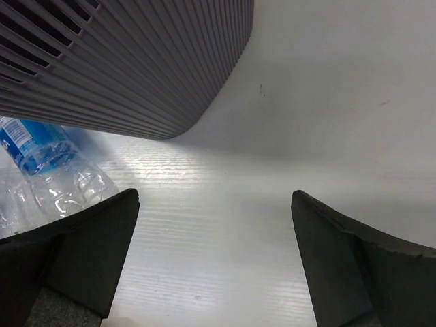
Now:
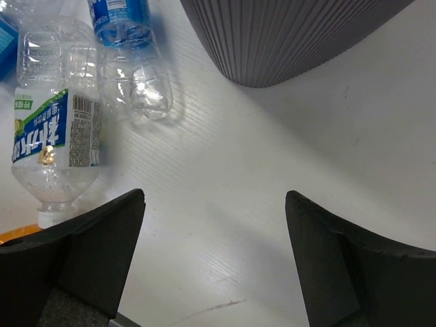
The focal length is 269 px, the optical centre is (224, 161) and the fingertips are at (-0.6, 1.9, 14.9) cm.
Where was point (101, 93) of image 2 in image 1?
[45, 217]
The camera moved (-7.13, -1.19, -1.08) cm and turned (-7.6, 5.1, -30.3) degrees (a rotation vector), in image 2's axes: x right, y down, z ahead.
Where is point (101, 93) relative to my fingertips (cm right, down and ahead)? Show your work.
Match in image 1: (45, 217)
Lens distortion: small
With the camera's turn undone = (45, 217) rotated by (7.6, -5.1, 30.3) degrees = (13, 74)
Parallax in x = 13 - 101 = -88 px
Pixels from centre = 13 - 224 = -211 px
Depth = (focal length × move right - pixels from centre × move ahead) / parallax = (269 × (-7.13) - (-211) × (-1.08)) / (-88) = (-1917.97 - 227.88) / (-88) = -2145.85 / (-88) = 24.4 cm
Right of the camera = (x - centre x) × depth / focal length = (101 - 224) × 24.4 / 269 = -11.2 cm
Down from the camera = (y - centre y) × depth / focal length = (93 - 161) × 24.4 / 269 = -6.2 cm
From the fingertips = (right, down, depth) - fingertips = (-11.2, -6.2, 24.4) - (-0.6, 1.9, 14.9) = (-10.6, -8.1, 9.5) cm
Would closing now pinch that exact spot? no
